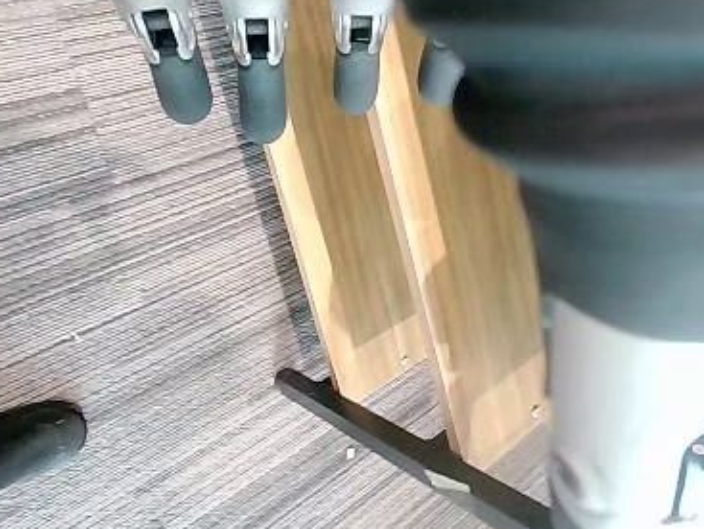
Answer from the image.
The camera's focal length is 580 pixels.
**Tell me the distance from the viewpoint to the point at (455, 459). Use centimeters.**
46.8 centimeters.

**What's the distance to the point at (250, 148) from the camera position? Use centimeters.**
61.0 centimeters.

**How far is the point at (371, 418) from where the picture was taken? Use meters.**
0.564 meters.

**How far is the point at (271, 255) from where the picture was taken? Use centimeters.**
64.4 centimeters.

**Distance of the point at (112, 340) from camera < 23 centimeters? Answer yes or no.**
No.

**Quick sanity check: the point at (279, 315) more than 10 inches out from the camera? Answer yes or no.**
Yes.

